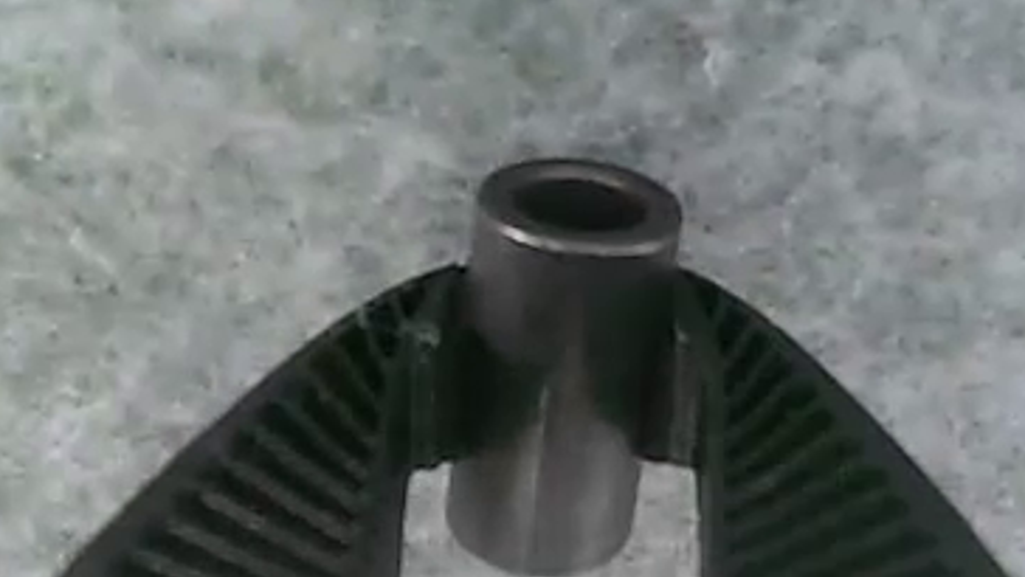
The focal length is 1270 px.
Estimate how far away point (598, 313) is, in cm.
10.9
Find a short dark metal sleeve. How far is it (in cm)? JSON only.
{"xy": [575, 237], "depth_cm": 10.7}
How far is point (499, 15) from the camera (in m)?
0.12
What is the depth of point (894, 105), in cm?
12.6
